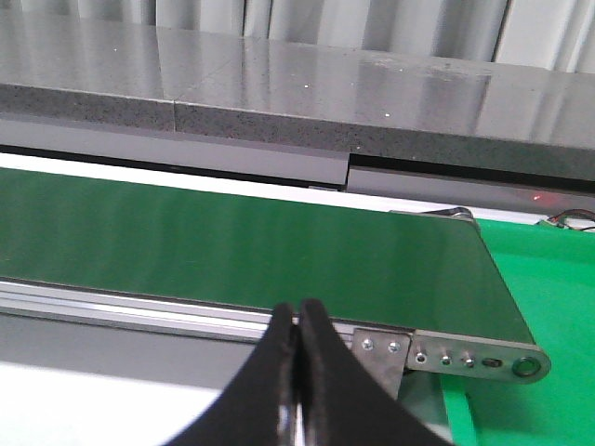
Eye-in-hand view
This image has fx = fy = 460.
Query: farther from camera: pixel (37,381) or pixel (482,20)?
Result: pixel (482,20)
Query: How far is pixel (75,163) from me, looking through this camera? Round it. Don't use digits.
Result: fifty-eight centimetres
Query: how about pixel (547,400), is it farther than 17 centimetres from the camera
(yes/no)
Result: yes
